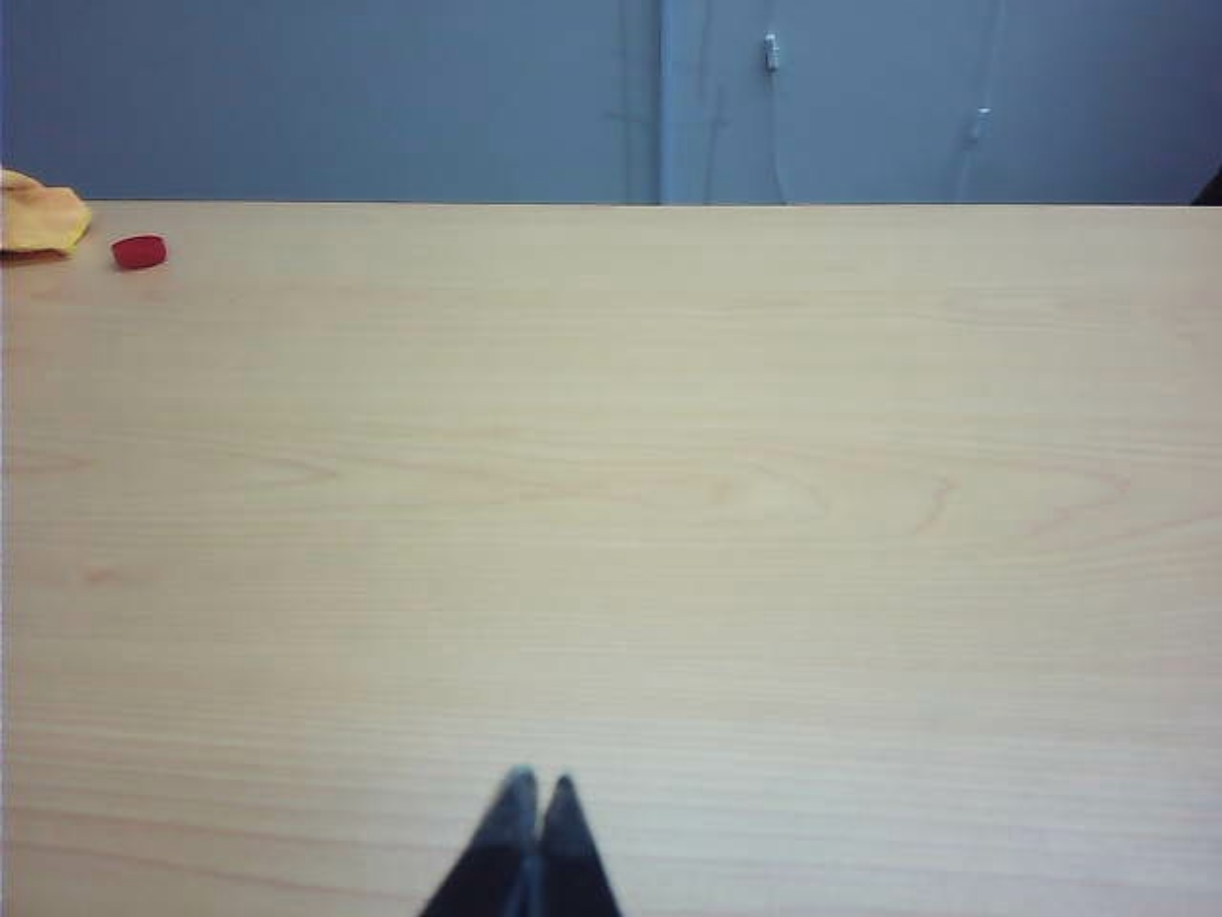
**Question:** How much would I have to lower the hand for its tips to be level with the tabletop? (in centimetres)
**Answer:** I'd estimate 13.0 cm.

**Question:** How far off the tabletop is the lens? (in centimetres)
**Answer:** It's 21.4 cm up.

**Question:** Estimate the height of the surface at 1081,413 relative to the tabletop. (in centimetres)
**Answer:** It's 0.0 cm up.

